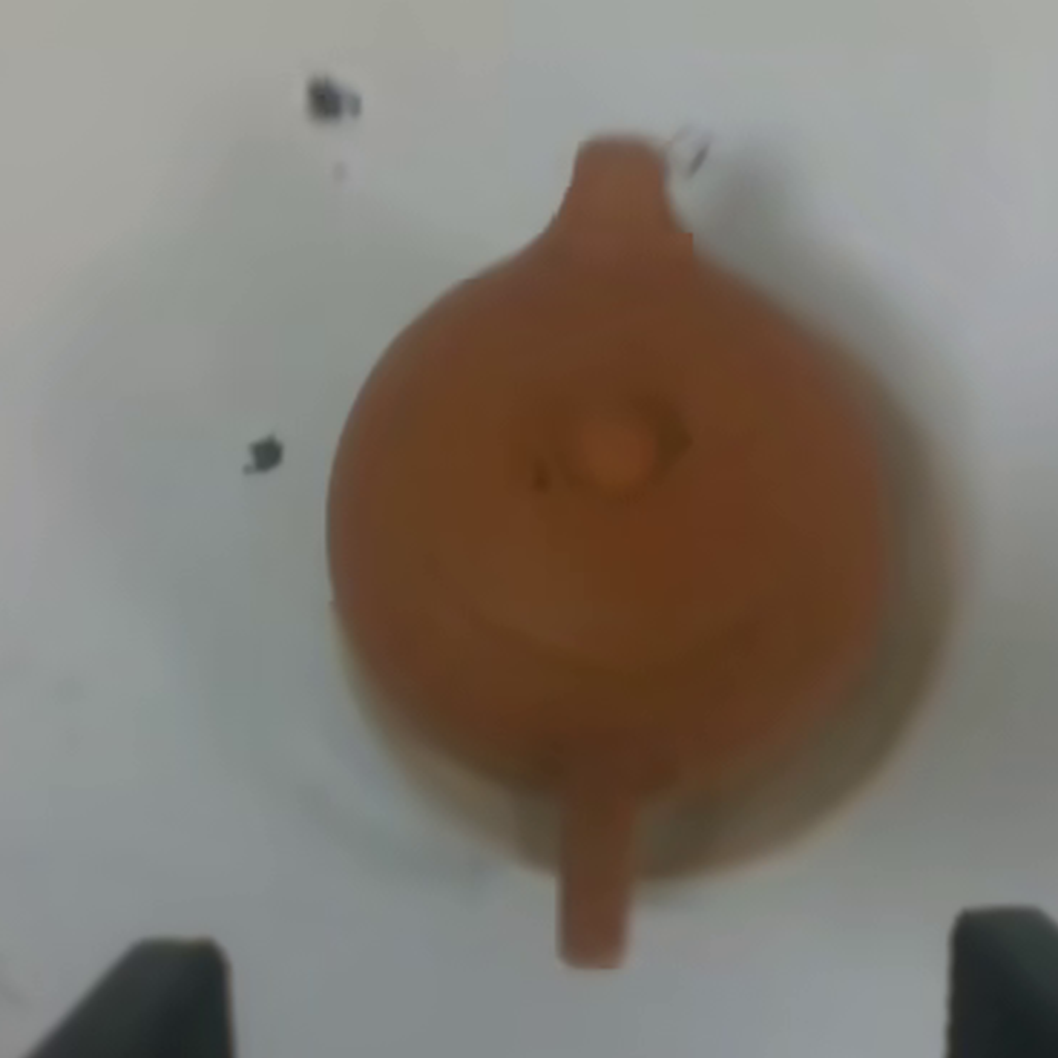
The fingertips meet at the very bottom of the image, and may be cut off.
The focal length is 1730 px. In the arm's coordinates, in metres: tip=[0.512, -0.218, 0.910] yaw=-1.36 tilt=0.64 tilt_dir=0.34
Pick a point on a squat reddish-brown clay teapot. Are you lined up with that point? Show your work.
Squat reddish-brown clay teapot: at (613, 490)
Spot straight below the gripper: (631, 998)
Error right in the image ≈ 0.001 m
Error up in the image ≈ 0.068 m
Image right, in the arm's axes = (cos(yaw), sin(yaw)) = (cos(-1.36), sin(-1.36)) = (0.209, -0.978)
Image up, in the arm's axes = (-sin(yaw), cos(yaw)) = (0.978, 0.209)
Move = error right × image right + error up × image up = 0.001 × (0.209, -0.978) + 0.068 × (0.978, 0.209) = (0.067, 0.013) m
Target = tip + move = (0.512, -0.218) + (0.067, 0.013) = (0.579, -0.205) m
Distance to move = √(0.067² + 0.013²) = 0.068 m
Lined up (within 0.02 m)? 0.068 ≥ 0.02, so no
